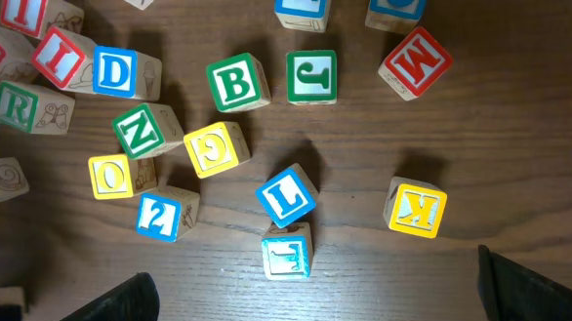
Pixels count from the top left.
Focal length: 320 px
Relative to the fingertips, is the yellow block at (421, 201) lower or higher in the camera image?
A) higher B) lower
A
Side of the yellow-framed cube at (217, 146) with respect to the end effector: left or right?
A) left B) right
A
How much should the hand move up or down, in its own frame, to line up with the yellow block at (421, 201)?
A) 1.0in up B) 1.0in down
B
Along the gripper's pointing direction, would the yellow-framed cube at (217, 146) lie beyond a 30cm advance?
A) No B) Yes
A
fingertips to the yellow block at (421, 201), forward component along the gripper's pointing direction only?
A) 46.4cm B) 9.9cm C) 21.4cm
B
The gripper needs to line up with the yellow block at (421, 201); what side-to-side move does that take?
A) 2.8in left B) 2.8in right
B
